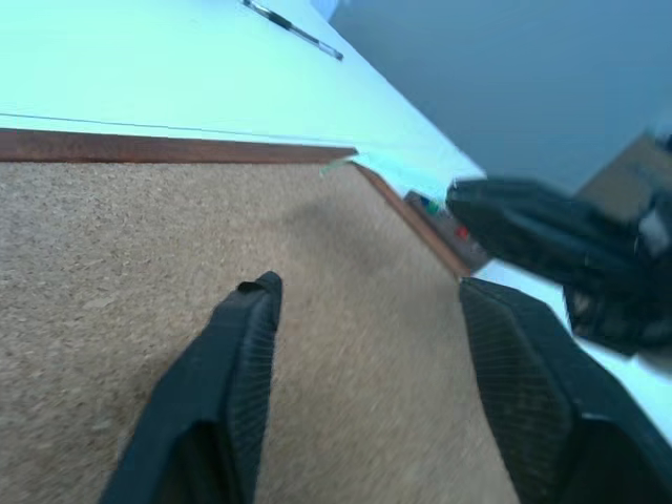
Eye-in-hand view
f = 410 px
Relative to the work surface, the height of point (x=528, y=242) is 0.093 m.
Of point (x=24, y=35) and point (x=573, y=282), point (x=573, y=282) is higher.
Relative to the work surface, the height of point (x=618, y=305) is 0.095 m.
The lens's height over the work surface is 0.135 m.
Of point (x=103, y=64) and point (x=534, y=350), point (x=103, y=64) is lower.
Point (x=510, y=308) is 0.103 m above the work surface.
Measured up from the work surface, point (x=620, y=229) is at 0.114 m.
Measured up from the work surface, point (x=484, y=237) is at 0.083 m.
